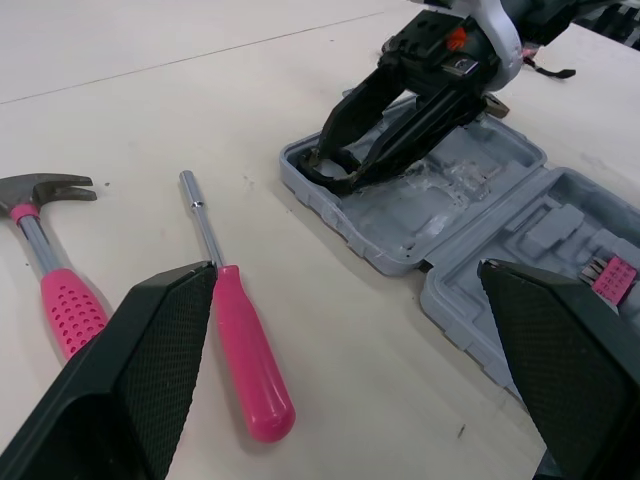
Distance from the screwdriver near (x=245, y=360) to the case near (x=449, y=289)? Use inches. A rough figure will do. Don't use digits. Answer: five inches
Distance from the spot at pixel (x=169, y=167) to the spot at pixel (x=357, y=314)? Use inches. A rough figure will do. Don't use digits. Answer: six inches
Distance from the spot at pixel (x=93, y=268) to the spot at pixel (x=376, y=239)? Use inches. A rough figure will do. Don't use digits. Answer: six inches
Distance from the spot at pixel (x=220, y=386) to the spot at pixel (x=341, y=313)? Use inches. A rough figure will do. Don't use digits. Answer: three inches
